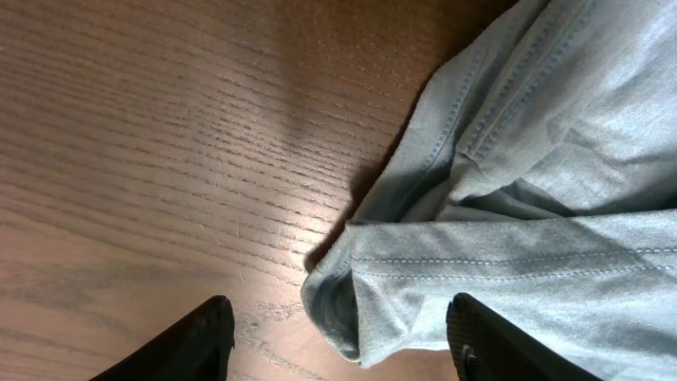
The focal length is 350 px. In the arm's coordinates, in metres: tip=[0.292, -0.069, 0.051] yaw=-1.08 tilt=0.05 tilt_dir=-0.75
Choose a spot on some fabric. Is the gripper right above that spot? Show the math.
Fabric: at (515, 213)
Going straight down, the gripper lands at: (333, 205)
Offset right in the picture: about 0.073 m
Offset up in the picture: about 0.004 m
Picture right, in the arm's axes = (cos(yaw), sin(yaw)) = (cos(-1.08), sin(-1.08)) = (0.471, -0.882)
Picture up, in the arm's axes = (-sin(yaw), cos(yaw)) = (0.882, 0.471)
Move = offset right * picture right + offset up * picture up = 0.073 * (0.471, -0.882) + 0.004 * (0.882, 0.471) = (0.038, -0.063) m
New position = tip + move = (0.292, -0.069) + (0.038, -0.063) = (0.330, -0.132) m
Distance to move = sqrt(0.038^2 + (-0.063)^2) = 0.074 m
Lined up (within 0.02 m)? 0.074 >= 0.02, so no
